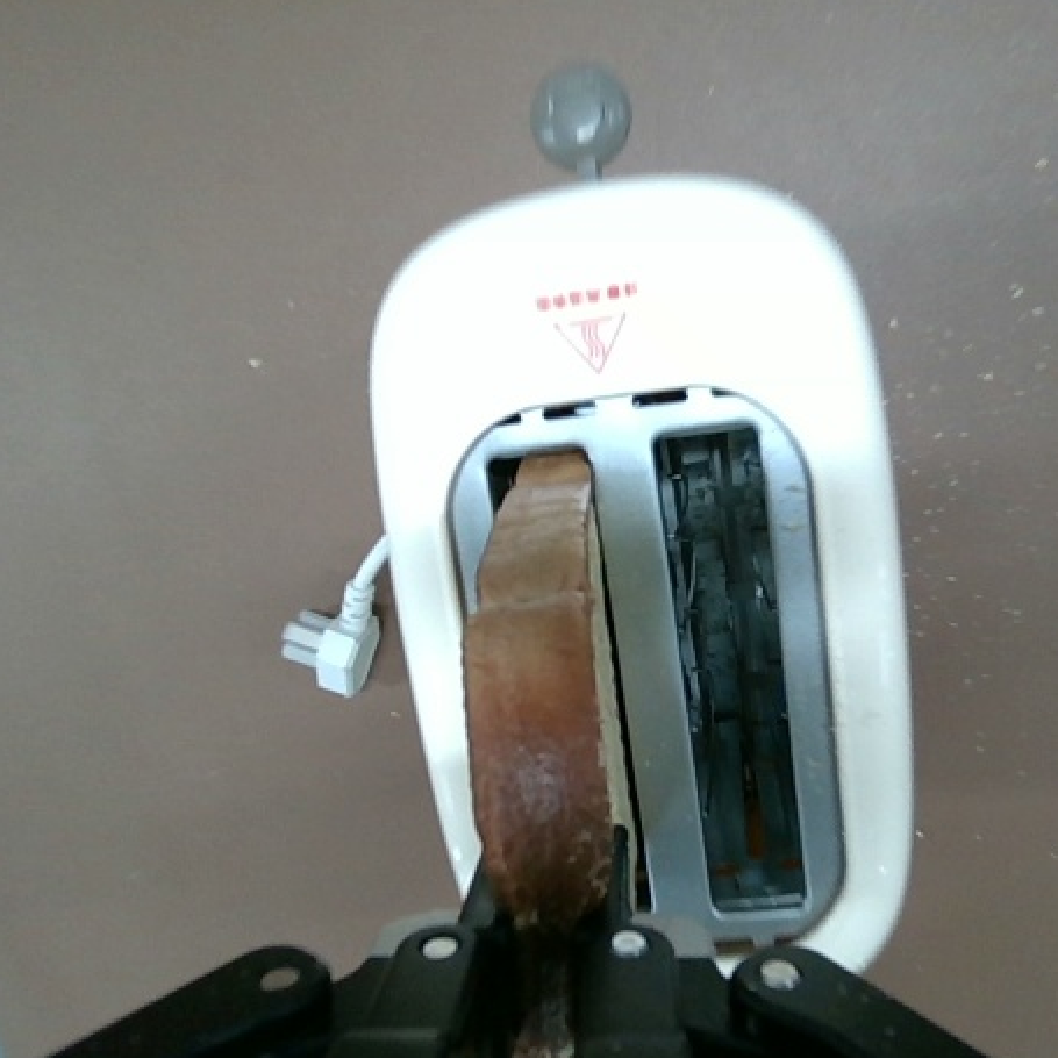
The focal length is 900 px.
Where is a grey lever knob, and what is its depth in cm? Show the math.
Position in the image: (580, 117)
Opposite edges: (556, 166), (605, 68)
Span in pixels = √((605 - 556)² + (166 - 68)²) = 110 px
Physical span ≈ 2.6 cm
Depth = focal length · physical span / span in pixels = 900 · 2.6 / 110 = 21.3 cm
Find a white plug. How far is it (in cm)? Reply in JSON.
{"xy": [331, 642], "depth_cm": 38.1}
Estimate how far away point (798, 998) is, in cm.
10.4
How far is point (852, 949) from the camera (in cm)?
23.5
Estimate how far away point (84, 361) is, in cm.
39.2
